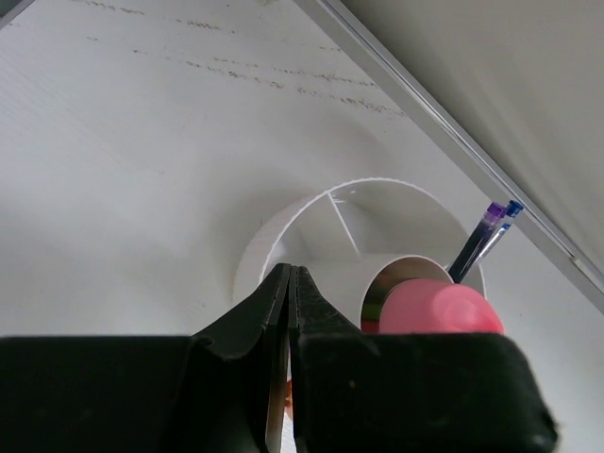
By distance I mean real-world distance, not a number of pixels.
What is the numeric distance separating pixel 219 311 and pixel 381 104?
22.0 centimetres

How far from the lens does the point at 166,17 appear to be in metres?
0.262

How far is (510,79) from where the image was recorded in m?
0.307

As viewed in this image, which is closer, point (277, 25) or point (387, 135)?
point (277, 25)

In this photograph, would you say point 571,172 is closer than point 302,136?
No

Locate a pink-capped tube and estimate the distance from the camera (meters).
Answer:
(436, 307), 0.147 meters

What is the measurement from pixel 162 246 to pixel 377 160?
188 mm

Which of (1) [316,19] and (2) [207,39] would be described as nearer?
(2) [207,39]

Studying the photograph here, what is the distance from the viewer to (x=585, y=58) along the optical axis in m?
0.256

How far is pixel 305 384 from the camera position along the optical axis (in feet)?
0.103

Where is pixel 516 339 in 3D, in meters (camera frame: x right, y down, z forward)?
(0.212, 0.108, 0.366)

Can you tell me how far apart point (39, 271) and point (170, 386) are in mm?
248

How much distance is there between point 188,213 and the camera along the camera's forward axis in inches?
10.24

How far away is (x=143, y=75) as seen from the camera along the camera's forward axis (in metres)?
0.254

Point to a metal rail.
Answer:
(453, 142)

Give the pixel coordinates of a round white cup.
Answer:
(311,231)

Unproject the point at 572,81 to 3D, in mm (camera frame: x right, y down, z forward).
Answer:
(200, -112, 273)

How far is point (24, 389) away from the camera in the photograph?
3.2 centimetres

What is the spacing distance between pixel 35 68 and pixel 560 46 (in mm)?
355

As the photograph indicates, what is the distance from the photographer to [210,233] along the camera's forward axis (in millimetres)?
265
